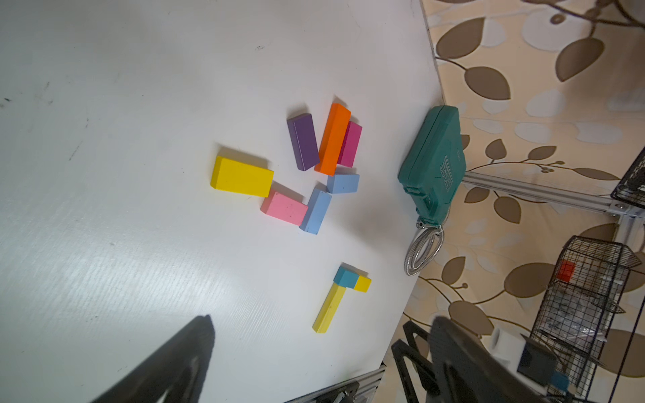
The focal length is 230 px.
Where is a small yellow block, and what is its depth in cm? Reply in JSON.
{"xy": [236, 177], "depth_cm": 22.7}
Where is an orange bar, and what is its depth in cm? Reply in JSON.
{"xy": [339, 114], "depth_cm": 30.1}
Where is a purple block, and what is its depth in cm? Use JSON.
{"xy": [301, 125], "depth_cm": 26.7}
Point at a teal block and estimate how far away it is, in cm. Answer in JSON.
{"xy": [346, 279], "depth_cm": 42.7}
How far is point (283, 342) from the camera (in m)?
0.373
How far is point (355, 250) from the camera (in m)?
0.447
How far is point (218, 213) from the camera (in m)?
0.240
